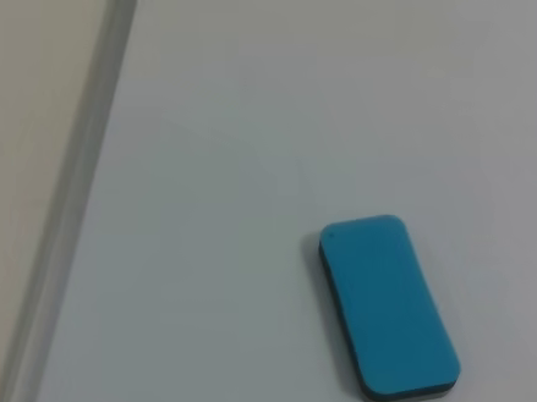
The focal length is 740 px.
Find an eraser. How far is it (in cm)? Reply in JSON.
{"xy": [385, 307], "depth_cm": 39.6}
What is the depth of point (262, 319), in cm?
41.4
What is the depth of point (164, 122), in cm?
48.5
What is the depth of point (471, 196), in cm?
45.0
